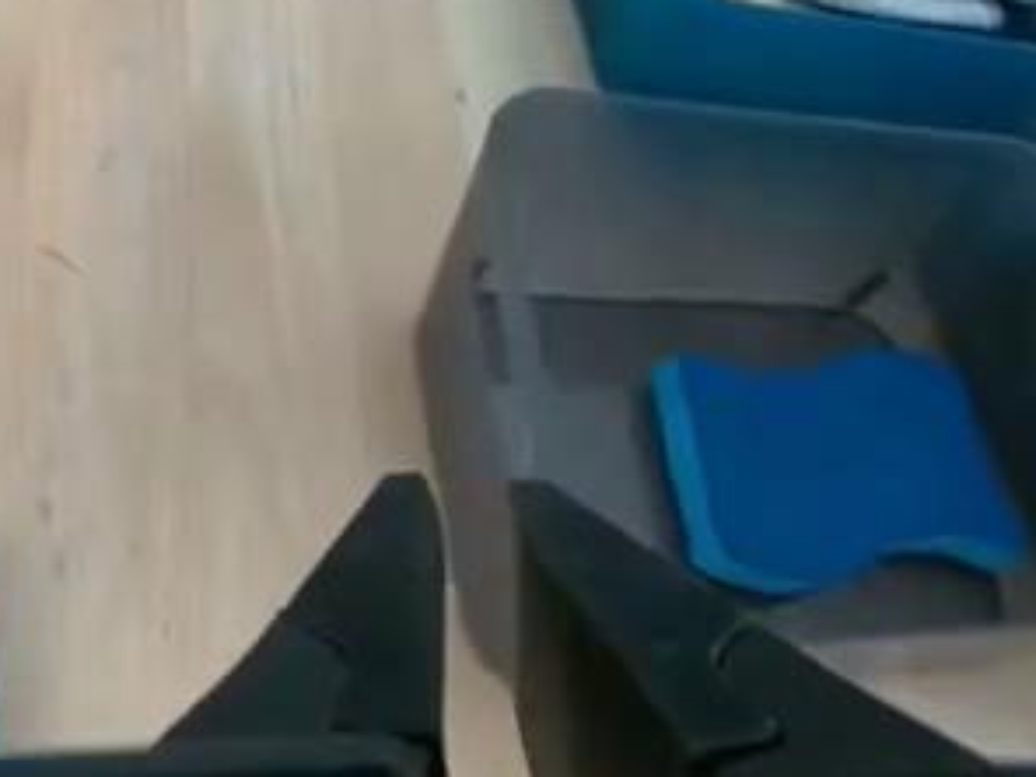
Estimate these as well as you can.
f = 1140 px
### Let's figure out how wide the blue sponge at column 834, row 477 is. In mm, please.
64 millimetres.

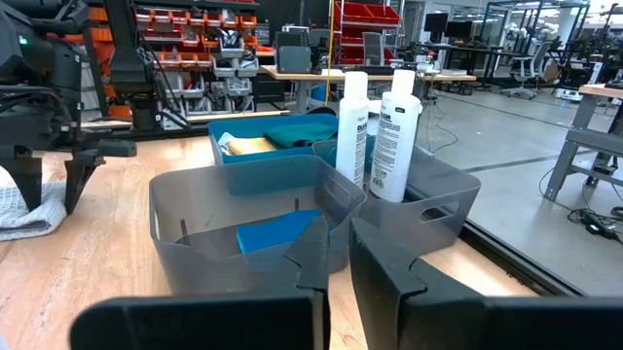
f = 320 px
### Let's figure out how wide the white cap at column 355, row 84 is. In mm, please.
27 millimetres.

